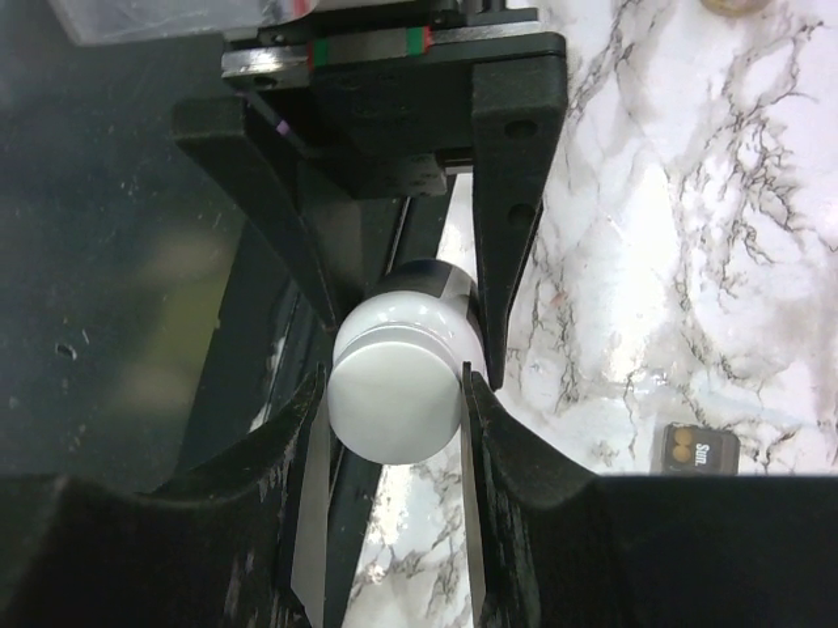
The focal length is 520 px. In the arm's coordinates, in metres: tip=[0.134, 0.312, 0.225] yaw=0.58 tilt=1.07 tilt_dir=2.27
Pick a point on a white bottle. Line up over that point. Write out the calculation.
White bottle: pixel (402, 346)
Where the gripper would land: (401, 384)
Offset right in the picture ≈ 0.004 m
Offset up in the picture ≈ 0.009 m
Picture right, in the arm's axes = (cos(yaw), sin(yaw)) = (cos(0.58), sin(0.58)) = (0.836, 0.548)
Picture up, in the arm's axes = (-sin(yaw), cos(yaw)) = (-0.548, 0.836)
Move = offset right * picture right + offset up * picture up = 0.004 * (0.836, 0.548) + 0.009 * (-0.548, 0.836) = (-0.002, 0.010) m
Target = tip + move = (0.134, 0.312) + (-0.002, 0.010) = (0.132, 0.322) m
Distance to move = sqrt((-0.002)^2 + 0.010^2) = 0.010 m
Lined up to begin with (within 0.02 m)? 0.010 < 0.02, so yes
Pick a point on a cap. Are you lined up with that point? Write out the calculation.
Cap: pixel (394, 402)
Where the gripper would land: (401, 384)
Offset right in the picture ≈ 0.000 m
Offset up in the picture ≈ -0.006 m
Picture right, in the arm's axes = (cos(yaw), sin(yaw)) = (cos(0.58), sin(0.58)) = (0.836, 0.548)
Picture up, in the arm's axes = (-sin(yaw), cos(yaw)) = (-0.548, 0.836)
Move = offset right * picture right + offset up * picture up = 0.000 * (0.836, 0.548) + (-0.006) * (-0.548, 0.836) = (0.003, -0.005) m
Target = tip + move = (0.134, 0.312) + (0.003, -0.005) = (0.137, 0.307) m
Distance to move = sqrt(0.003^2 + (-0.005)^2) = 0.006 m
Lined up (within 0.02 m)? 0.006 < 0.02, so yes
